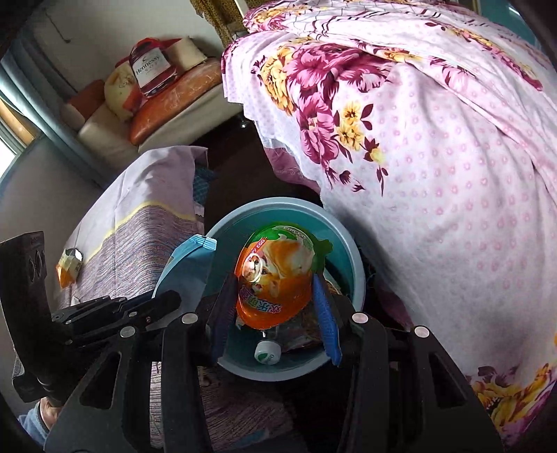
### I'd like the distance from the camera to the white bottle cap at (x=267, y=353). [cm] Use a full sentence.
In this image, the depth of the white bottle cap at (x=267, y=353) is roughly 22.4 centimetres.

### When you look at this photo, can you tell me which of the two, the spot at (x=140, y=184) or the spot at (x=323, y=315), is positioned farther away from the camera that took it? Use a full sentence.
Between the spot at (x=140, y=184) and the spot at (x=323, y=315), the more distant from the lens is the spot at (x=140, y=184).

### Does the spot at (x=261, y=269) appear deeper in the image than the spot at (x=413, y=247)? True or false?
False

### Find the distance between the orange wrapper at (x=275, y=279) and the white bottle cap at (x=267, y=353). [cm] Use a full sentence.
The white bottle cap at (x=267, y=353) lies at a distance from the orange wrapper at (x=275, y=279) of about 17.1 centimetres.

### Of the orange wrapper at (x=275, y=279) and the spot at (x=401, y=316), which is a longer way from the camera? Use a full sentence.
Seen from the camera, of the orange wrapper at (x=275, y=279) and the spot at (x=401, y=316) the further one is the spot at (x=401, y=316).

